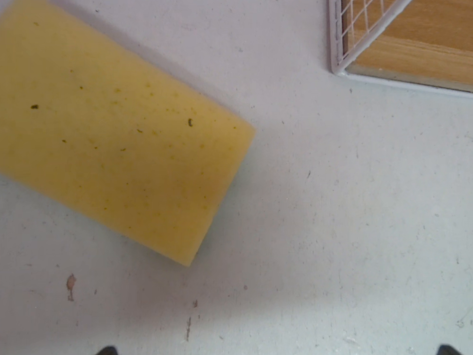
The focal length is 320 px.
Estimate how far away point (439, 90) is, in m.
0.210
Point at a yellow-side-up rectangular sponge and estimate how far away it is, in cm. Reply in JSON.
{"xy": [53, 106], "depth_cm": 13.2}
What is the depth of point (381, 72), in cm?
19.3
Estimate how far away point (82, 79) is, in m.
0.137
